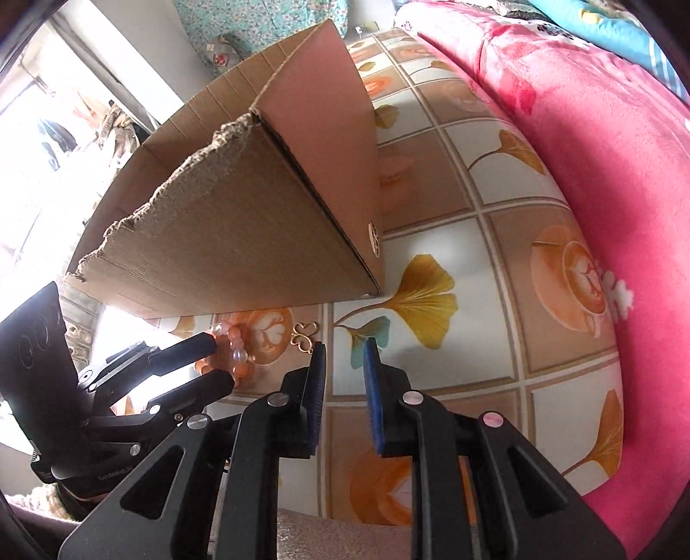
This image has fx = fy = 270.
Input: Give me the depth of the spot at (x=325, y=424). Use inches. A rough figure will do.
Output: 5
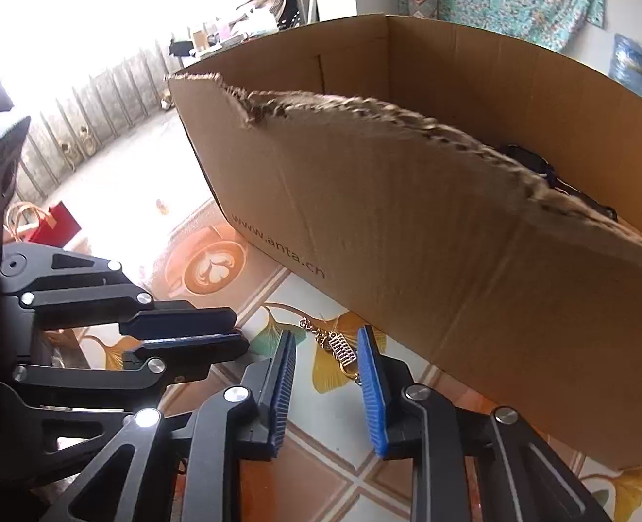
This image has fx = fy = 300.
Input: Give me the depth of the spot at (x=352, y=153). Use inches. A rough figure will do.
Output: 3
